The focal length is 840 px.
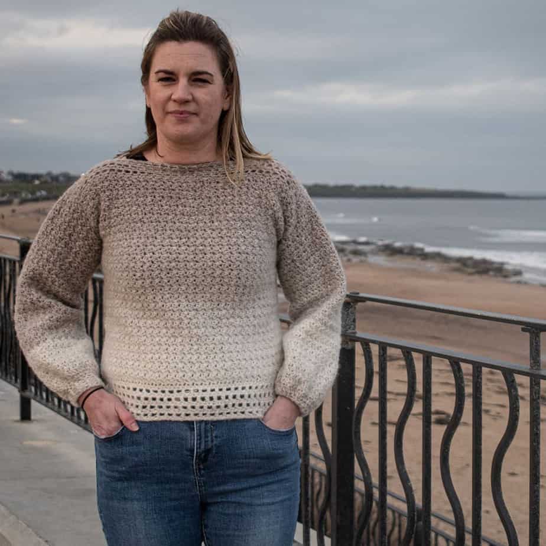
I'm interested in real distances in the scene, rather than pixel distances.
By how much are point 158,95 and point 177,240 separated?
14.6 inches

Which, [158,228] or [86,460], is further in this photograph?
[86,460]

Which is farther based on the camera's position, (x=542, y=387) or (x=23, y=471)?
(x=542, y=387)

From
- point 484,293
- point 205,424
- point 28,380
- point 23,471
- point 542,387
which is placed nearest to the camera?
point 205,424

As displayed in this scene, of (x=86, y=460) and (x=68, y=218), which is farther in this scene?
(x=86, y=460)

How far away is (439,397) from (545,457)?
54.1 inches

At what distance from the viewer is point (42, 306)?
2.25m

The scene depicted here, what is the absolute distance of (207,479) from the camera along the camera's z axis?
2.02 metres

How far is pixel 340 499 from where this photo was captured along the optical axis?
131 inches

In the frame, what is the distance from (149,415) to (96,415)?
0.47ft

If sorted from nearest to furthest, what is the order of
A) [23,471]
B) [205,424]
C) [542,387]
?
[205,424] → [23,471] → [542,387]

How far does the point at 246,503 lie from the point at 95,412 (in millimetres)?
433

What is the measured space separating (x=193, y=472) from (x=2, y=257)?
4519 mm

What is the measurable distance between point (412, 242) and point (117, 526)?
147 feet

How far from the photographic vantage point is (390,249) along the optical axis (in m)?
38.9

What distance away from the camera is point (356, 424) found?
334 centimetres

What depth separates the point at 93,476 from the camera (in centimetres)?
475

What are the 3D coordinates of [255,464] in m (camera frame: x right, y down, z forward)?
(-0.04, 0.46, 2.02)

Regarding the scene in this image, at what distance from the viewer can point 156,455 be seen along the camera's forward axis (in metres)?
2.00

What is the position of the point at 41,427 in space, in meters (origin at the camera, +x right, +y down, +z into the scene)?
(-1.58, 1.06, 5.73)

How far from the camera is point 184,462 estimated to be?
6.55 feet

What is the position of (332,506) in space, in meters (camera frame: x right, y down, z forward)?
(0.24, 0.93, 3.34)

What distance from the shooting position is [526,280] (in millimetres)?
25328
